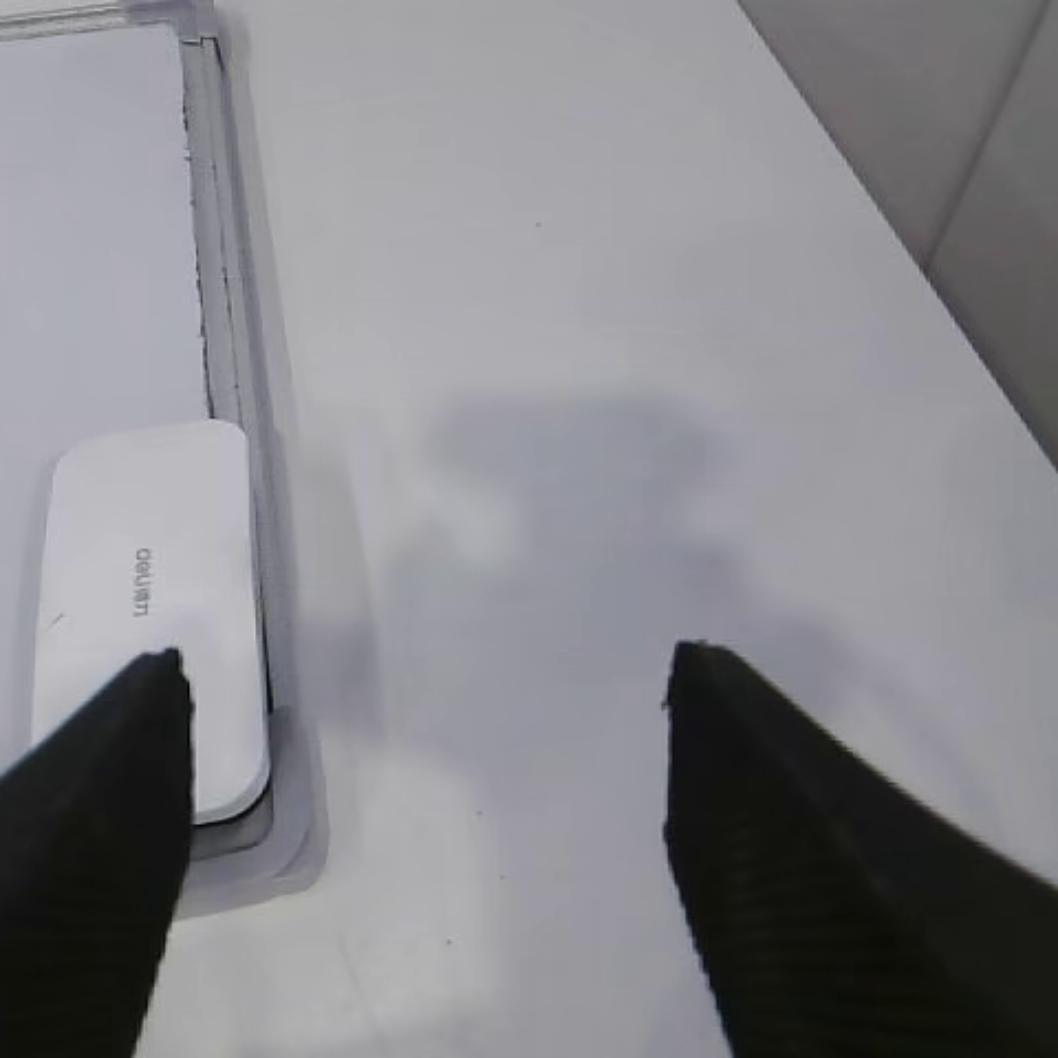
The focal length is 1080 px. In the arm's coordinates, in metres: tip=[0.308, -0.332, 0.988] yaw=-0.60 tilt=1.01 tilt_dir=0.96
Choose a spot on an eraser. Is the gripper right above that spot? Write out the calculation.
Eraser: pixel (148, 607)
Going straight down, the gripper lands at: (401, 995)
Offset right in the picture ≈ -0.071 m
Offset up in the picture ≈ 0.095 m
Picture right, in the arm's axes = (cos(yaw), sin(yaw)) = (cos(-0.60), sin(-0.60)) = (0.825, -0.565)
Picture up, in the arm's axes = (-sin(yaw), cos(yaw)) = (0.565, 0.825)
Move = offset right * picture right + offset up * picture up = -0.071 * (0.825, -0.565) + 0.095 * (0.565, 0.825) = (-0.005, 0.118) m
New position = tip + move = (0.308, -0.332) + (-0.005, 0.118) = (0.303, -0.214) m
Length of the move = sqrt((-0.005)^2 + 0.118^2) = 0.118 m
Lined up (within 0.02 m)? 0.118 >= 0.02, so no
